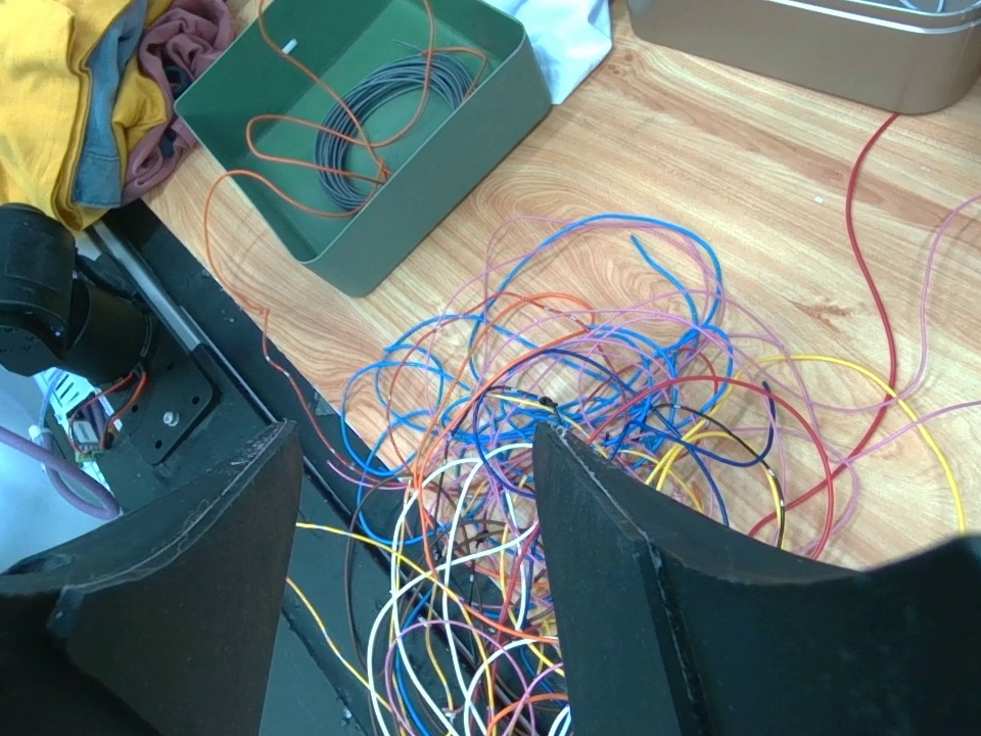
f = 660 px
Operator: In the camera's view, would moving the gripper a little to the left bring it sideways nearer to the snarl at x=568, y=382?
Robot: no
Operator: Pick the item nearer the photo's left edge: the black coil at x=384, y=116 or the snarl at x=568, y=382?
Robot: the black coil
